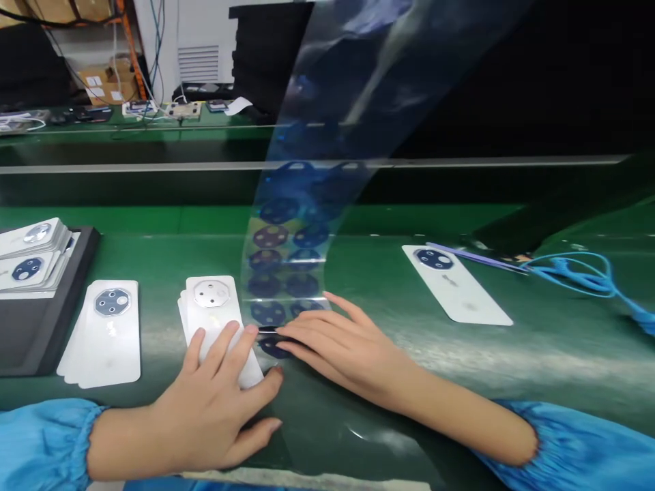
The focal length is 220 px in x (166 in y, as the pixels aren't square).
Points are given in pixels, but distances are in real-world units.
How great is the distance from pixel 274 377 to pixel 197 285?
6.63 inches

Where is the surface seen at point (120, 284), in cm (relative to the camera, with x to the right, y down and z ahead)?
(-27.8, 8.0, 23.2)

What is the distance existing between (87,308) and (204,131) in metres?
0.841

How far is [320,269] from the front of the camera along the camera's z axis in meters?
0.383

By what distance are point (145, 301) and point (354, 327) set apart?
267 mm

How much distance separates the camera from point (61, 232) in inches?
7.87

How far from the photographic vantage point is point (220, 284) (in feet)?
0.998

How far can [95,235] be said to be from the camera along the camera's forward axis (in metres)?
0.255

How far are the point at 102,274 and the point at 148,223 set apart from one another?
0.178 meters

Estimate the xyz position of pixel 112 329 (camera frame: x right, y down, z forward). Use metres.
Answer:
(-0.255, 0.154, 0.196)

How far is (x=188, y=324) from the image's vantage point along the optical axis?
249 millimetres

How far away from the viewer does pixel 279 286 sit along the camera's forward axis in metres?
0.351

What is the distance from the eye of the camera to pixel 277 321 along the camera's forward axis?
321 mm

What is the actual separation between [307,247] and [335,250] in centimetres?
11.1

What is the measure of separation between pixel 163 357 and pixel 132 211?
0.432 metres

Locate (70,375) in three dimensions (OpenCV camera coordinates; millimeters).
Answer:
(-272, 213, 146)

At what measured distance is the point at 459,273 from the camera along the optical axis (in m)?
0.519

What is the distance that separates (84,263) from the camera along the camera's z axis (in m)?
0.213
